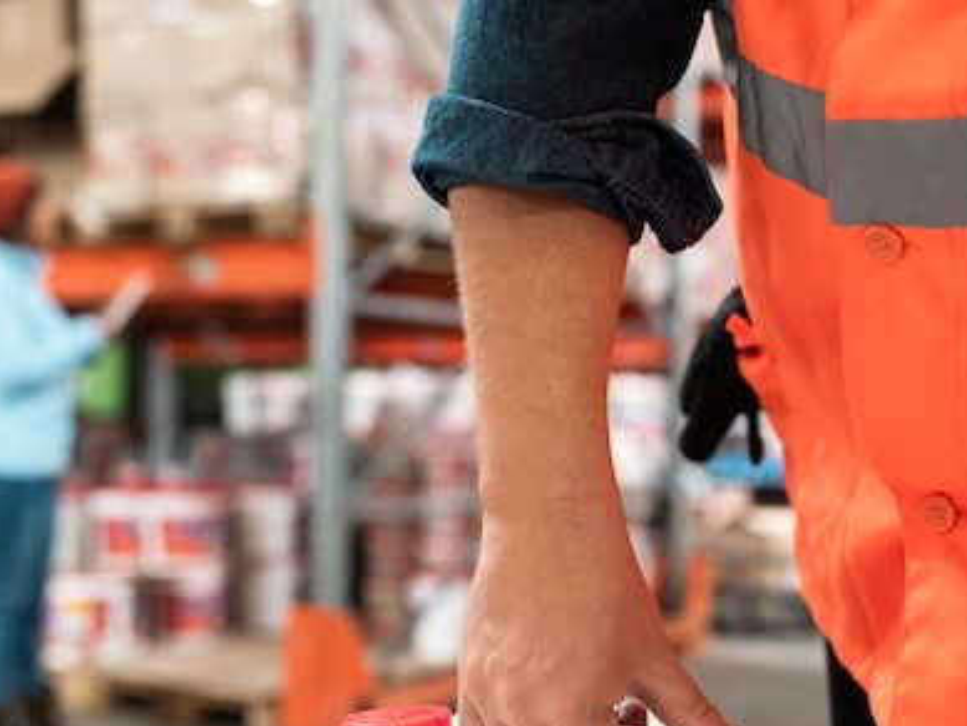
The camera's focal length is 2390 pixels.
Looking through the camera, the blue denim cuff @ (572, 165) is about 116.9 centimetres away.
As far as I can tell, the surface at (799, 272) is 122.7 centimetres from the camera.
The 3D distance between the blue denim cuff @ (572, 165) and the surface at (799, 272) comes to 13.7 centimetres.
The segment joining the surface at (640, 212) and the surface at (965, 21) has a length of 19.5 centimetres.
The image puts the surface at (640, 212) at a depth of 120.5 centimetres.
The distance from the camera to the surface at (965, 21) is 110.5 centimetres.
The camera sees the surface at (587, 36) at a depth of 118.6 centimetres.
